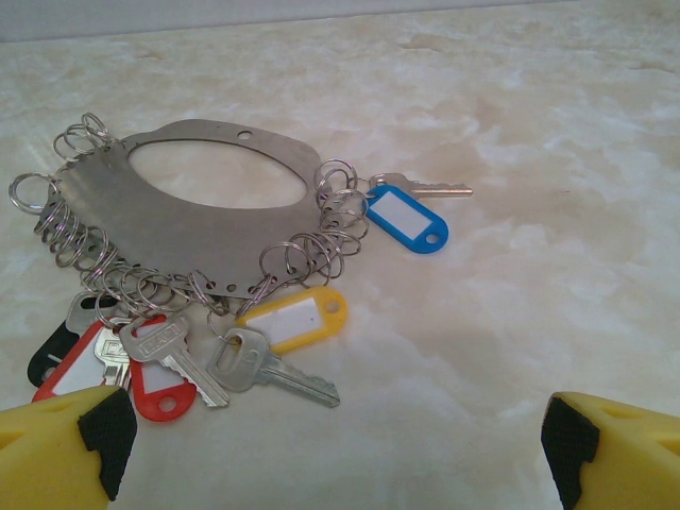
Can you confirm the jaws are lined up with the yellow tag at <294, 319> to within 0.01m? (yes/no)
No
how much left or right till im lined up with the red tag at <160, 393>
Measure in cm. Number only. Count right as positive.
-6.6
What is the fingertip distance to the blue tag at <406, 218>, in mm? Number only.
129
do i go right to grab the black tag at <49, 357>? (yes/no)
No
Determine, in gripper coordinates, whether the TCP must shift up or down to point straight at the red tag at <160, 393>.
down
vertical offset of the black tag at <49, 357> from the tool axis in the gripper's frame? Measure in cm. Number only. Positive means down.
3.9
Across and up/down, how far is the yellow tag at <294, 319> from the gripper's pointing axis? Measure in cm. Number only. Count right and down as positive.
[-1.7, 2.8]
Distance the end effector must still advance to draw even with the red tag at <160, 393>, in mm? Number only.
50
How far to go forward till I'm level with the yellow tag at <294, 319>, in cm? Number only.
7.7
